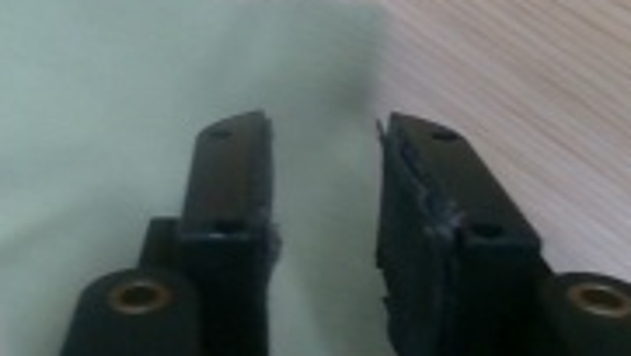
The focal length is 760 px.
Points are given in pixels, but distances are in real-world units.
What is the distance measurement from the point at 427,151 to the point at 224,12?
0.078 metres

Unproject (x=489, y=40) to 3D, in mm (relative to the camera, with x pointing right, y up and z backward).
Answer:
(36, 29, -162)

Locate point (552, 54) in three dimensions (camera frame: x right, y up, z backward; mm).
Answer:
(49, 26, -162)

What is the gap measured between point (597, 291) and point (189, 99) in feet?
0.314

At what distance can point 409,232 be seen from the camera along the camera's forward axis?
0.295 feet

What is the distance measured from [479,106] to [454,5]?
23 mm

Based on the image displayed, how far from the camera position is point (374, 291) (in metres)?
0.133

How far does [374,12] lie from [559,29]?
3.9cm

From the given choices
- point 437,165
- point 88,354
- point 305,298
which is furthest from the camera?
point 305,298

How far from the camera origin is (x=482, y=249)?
76 mm

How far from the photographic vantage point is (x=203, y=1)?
0.517ft

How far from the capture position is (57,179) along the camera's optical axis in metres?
0.144

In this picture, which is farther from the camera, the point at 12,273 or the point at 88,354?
the point at 12,273

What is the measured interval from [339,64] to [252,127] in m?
0.054

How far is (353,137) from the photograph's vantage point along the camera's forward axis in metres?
0.151

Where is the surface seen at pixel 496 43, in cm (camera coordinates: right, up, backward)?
(3.8, 2.8, -16.2)

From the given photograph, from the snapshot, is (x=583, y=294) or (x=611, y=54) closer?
(x=583, y=294)

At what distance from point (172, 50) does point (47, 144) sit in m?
0.032

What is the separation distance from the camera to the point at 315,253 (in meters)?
0.132

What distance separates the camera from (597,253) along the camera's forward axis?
151 millimetres

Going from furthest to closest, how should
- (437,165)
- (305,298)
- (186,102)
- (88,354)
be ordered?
(186,102) → (305,298) → (437,165) → (88,354)

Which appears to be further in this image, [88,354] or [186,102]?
[186,102]

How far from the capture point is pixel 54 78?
15.0 centimetres
